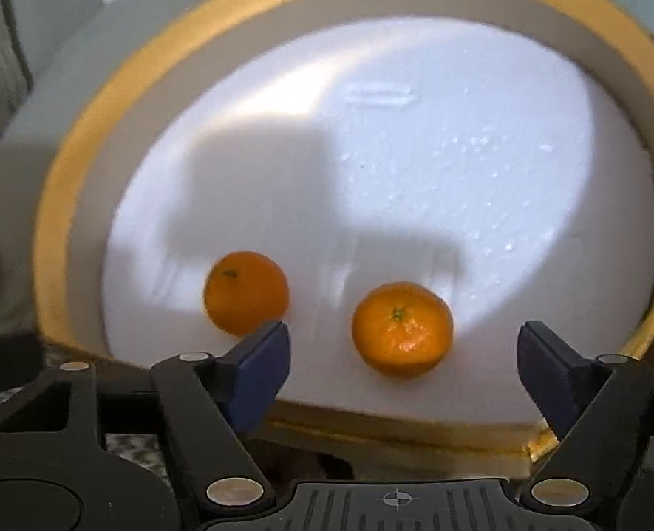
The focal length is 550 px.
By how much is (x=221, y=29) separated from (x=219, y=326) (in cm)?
24.1

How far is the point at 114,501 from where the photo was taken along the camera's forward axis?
0.06 meters

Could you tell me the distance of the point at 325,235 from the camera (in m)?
0.32

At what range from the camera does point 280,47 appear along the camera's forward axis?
0.42m

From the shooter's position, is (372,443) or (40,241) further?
(40,241)

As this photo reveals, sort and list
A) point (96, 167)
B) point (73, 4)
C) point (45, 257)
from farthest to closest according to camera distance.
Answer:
point (73, 4) > point (96, 167) > point (45, 257)

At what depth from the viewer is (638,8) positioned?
1.432ft

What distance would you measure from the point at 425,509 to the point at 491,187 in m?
0.27

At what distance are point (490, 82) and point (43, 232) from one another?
0.30 meters

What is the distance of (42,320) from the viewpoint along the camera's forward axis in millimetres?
262

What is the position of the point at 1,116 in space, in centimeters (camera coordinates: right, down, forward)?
(-42.8, -17.9, 61.0)

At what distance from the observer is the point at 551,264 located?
0.27 metres

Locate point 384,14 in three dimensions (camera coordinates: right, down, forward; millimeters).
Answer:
(42, -197, 402)

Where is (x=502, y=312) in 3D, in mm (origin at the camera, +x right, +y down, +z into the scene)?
(85, 23, 260)

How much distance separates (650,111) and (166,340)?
11.96 inches

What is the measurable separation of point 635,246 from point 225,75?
1.078 ft

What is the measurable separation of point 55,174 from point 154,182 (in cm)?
7.9

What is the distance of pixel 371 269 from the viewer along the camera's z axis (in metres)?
0.29

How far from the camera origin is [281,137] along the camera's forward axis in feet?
1.22

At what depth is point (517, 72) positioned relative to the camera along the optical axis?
0.34 metres

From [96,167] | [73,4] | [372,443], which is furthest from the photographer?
[73,4]

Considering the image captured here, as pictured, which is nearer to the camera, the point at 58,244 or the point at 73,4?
the point at 58,244
